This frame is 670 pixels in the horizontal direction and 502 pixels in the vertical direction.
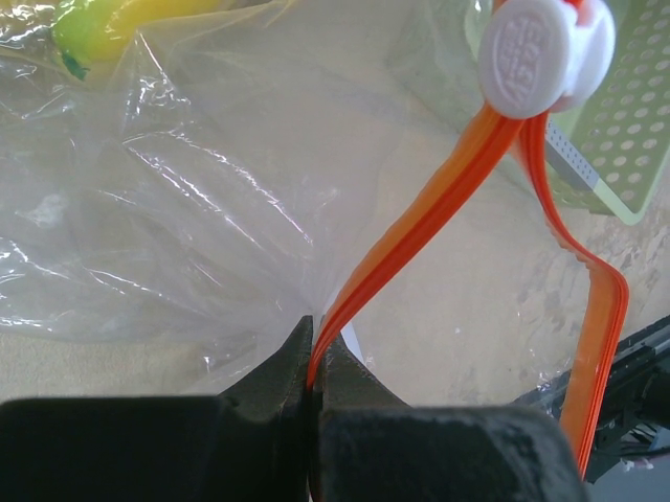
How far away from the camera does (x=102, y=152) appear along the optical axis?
20.5 cm

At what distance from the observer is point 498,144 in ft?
0.224

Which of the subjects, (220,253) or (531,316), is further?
(531,316)

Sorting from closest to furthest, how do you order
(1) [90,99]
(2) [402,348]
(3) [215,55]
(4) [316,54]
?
(1) [90,99] → (3) [215,55] → (4) [316,54] → (2) [402,348]

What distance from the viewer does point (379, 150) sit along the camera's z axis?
0.279m

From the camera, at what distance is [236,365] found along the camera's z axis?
0.257 metres

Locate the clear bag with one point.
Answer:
[188,178]

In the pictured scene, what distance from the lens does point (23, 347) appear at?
0.203 m

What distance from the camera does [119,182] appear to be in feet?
0.693

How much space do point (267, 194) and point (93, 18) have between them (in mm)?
119

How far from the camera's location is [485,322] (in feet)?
1.171

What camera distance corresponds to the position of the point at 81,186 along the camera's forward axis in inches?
8.01

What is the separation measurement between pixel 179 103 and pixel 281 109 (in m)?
0.058

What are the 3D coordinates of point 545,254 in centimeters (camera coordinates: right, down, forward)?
(19.3, 0.0, 38.0)

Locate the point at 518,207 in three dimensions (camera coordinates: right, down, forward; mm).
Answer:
(155, -41, 352)

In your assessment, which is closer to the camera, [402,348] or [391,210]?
[391,210]

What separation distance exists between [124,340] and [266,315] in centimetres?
8.2

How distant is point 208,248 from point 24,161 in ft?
0.314
